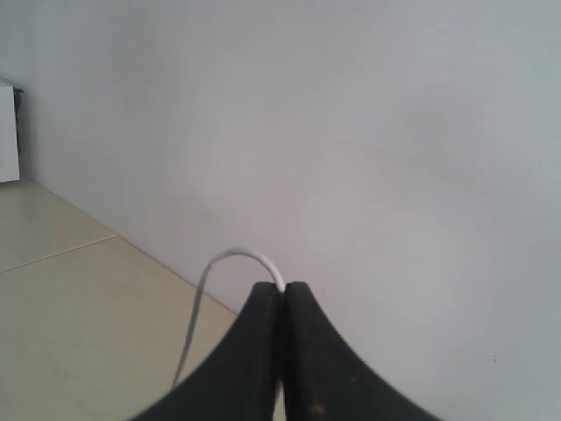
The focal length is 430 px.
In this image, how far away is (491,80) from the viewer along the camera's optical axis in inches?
17.44

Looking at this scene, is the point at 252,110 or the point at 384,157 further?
the point at 252,110

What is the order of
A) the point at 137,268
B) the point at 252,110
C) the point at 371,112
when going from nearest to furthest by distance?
the point at 371,112 → the point at 252,110 → the point at 137,268

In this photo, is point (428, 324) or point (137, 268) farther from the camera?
point (137, 268)

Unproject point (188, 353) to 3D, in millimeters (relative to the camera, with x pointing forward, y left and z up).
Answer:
(712, 149, -261)

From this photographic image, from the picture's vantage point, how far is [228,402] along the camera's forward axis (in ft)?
0.213

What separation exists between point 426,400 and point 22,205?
3.402ft

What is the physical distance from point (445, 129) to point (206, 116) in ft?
1.307

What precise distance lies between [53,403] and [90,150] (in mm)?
582

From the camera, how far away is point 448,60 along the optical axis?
0.464 m

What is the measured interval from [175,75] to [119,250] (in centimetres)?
44.5

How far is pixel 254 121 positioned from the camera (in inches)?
26.06

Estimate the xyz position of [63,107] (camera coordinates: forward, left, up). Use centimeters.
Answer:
(103.7, 51.3, 20.5)

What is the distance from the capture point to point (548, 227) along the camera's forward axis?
44.4 centimetres

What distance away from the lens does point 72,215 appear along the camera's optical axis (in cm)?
110.7

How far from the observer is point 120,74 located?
2.805ft

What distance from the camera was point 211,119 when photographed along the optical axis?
72.3cm
